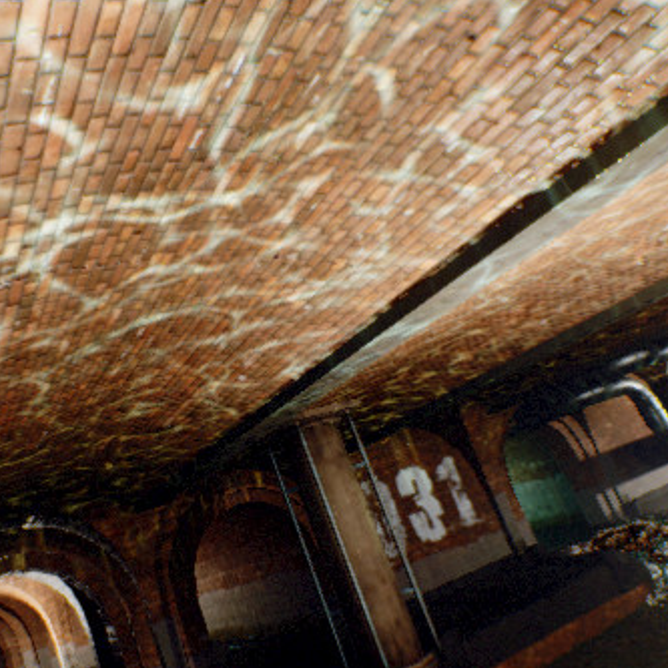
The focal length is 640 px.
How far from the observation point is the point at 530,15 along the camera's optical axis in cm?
319

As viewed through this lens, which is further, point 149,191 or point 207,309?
point 207,309

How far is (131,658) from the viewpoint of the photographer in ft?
37.1

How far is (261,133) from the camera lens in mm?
3270

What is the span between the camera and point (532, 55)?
3427 millimetres

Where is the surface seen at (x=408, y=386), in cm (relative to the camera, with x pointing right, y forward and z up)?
(117, 1128, -95)

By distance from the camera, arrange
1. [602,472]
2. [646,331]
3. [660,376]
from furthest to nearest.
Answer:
[660,376]
[602,472]
[646,331]

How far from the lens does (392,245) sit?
15.6 feet

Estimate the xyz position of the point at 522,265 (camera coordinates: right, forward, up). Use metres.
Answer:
(1.89, 7.24, 0.67)

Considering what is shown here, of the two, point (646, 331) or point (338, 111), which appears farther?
point (646, 331)

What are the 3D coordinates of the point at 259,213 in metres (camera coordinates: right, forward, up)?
(-0.48, 3.97, 0.72)

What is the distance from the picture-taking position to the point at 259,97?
3019mm

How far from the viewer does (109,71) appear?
8.02ft

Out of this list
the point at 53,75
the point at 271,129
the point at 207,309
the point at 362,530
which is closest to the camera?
the point at 53,75

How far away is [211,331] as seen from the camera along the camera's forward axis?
539 cm

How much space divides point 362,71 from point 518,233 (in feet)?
6.44

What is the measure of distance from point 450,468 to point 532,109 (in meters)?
15.0

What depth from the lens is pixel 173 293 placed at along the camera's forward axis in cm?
452

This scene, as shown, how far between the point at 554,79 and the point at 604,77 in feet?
0.90

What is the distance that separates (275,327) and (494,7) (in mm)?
3114

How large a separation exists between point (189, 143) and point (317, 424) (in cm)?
805

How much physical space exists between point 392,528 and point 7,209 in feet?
29.5

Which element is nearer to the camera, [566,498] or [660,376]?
[566,498]
